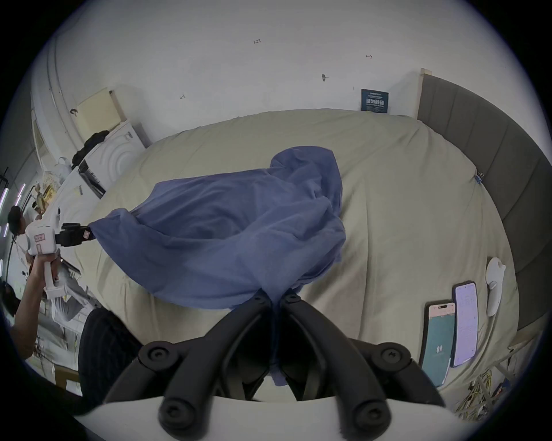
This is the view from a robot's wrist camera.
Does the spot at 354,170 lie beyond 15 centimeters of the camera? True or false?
True.

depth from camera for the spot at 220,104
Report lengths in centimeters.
89.4

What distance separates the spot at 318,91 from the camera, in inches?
29.4

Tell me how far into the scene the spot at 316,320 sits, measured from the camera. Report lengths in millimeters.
69

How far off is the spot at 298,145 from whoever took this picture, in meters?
0.493

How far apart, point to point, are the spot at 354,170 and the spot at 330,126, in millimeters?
315

